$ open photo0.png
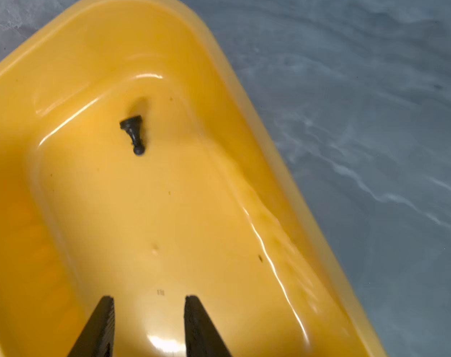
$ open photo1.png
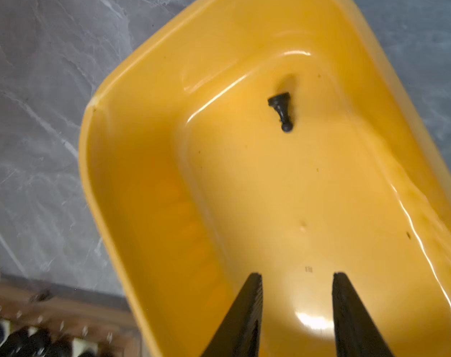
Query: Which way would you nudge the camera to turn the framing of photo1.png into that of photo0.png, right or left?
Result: right
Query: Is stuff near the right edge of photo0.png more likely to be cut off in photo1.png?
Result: yes
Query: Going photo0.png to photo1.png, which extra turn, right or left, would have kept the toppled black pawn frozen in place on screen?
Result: right
